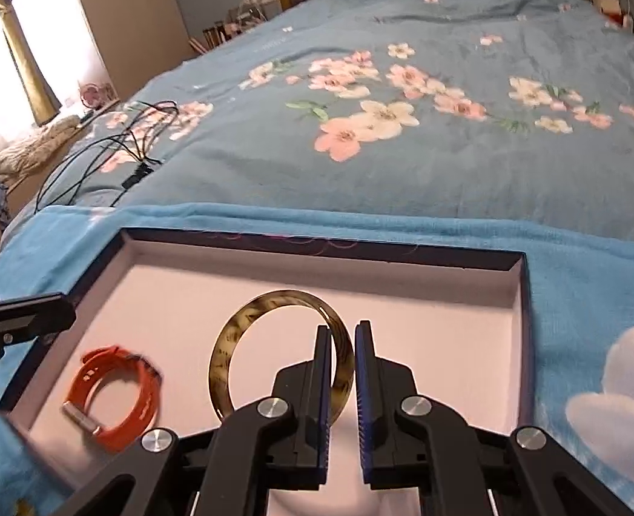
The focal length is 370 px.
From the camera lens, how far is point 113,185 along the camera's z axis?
673 millimetres

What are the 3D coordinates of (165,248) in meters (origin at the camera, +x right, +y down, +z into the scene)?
(-0.119, -0.006, 0.275)

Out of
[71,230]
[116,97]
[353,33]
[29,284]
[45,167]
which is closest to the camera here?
[29,284]

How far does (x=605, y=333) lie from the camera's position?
0.15 meters

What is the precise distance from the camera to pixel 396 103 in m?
0.50

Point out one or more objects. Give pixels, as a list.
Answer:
- orange band (114, 401)

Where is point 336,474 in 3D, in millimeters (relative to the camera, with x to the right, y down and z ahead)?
(8, 97, 147)

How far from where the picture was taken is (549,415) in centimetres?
13.6

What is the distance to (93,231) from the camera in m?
0.34

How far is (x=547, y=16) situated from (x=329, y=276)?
133.8 centimetres

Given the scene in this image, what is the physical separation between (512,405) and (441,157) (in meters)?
0.32

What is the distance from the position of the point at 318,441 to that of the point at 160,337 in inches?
7.41

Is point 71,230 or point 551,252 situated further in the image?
point 71,230

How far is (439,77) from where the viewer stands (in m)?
0.62

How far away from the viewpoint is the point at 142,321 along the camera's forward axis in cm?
24.3

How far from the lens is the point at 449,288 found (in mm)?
193

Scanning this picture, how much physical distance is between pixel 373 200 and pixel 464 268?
0.715 ft

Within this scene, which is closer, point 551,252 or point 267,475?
point 267,475
